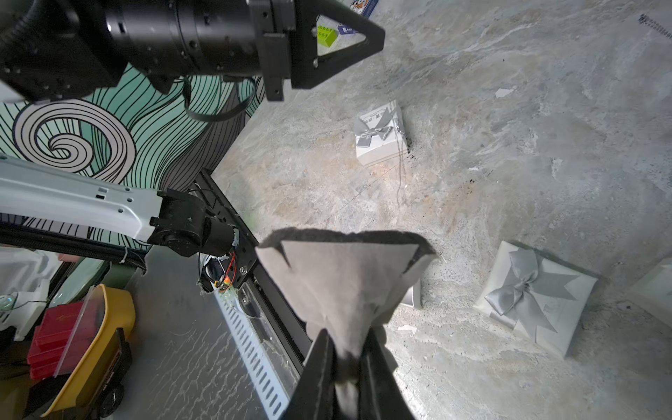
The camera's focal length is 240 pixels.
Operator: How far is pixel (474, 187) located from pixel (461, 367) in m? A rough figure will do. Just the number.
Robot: 0.19
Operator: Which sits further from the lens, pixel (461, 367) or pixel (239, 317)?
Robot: pixel (239, 317)
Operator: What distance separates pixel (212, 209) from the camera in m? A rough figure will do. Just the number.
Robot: 0.56
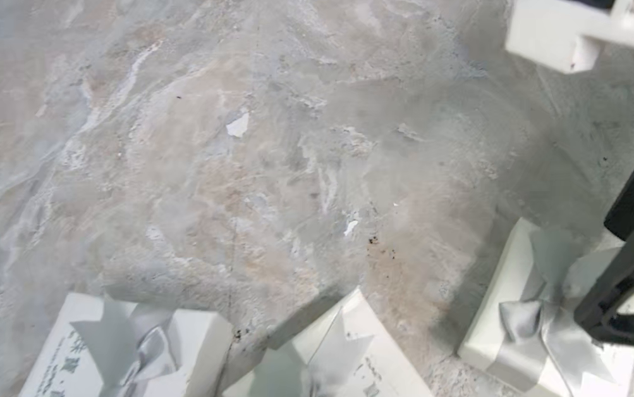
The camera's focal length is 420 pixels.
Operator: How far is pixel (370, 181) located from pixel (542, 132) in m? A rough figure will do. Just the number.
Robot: 0.13
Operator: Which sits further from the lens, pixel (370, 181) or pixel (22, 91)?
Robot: pixel (22, 91)
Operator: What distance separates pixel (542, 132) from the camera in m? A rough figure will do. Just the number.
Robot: 0.28
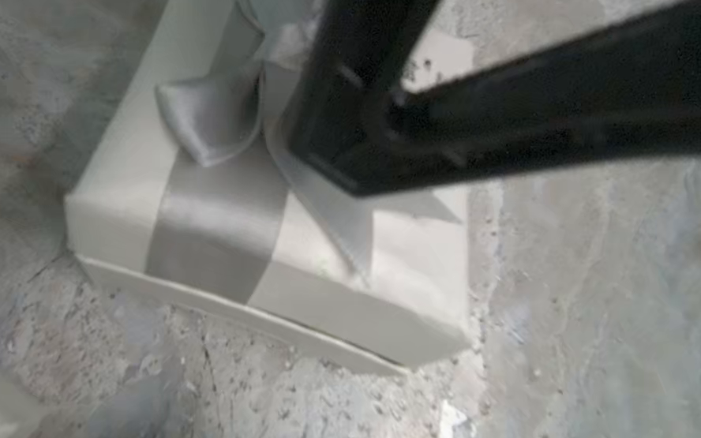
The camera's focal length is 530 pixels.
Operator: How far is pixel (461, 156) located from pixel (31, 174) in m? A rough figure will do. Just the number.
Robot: 0.11
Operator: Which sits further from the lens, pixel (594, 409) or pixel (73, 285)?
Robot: pixel (594, 409)
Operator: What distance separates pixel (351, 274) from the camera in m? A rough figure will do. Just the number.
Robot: 0.10
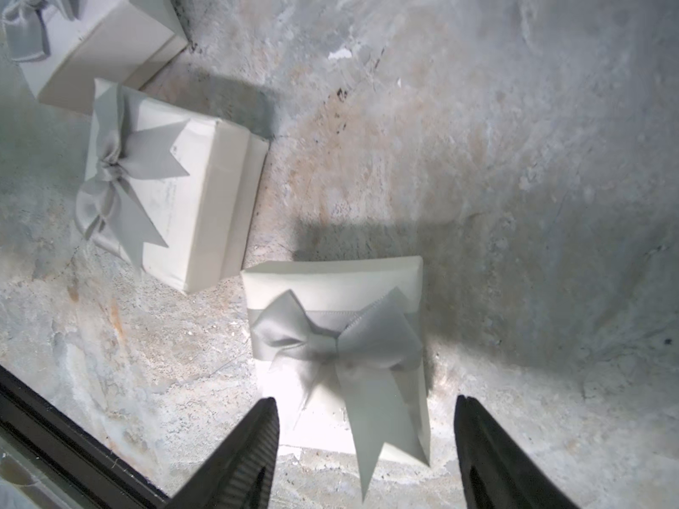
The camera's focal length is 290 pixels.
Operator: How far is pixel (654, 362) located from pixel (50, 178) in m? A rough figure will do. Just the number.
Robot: 0.36
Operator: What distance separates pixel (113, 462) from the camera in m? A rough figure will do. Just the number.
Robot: 0.22
